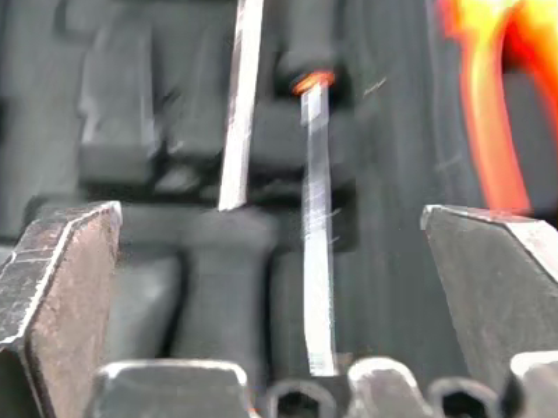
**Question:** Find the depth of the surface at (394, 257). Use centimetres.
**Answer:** 15.5 cm

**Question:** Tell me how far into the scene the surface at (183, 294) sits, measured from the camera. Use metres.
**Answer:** 0.151 m

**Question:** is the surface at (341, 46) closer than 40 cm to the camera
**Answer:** Yep

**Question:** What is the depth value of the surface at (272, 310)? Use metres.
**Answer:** 0.158 m

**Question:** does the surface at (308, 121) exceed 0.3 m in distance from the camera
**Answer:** Nope

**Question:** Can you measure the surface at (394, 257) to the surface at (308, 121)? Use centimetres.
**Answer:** 4.8 cm

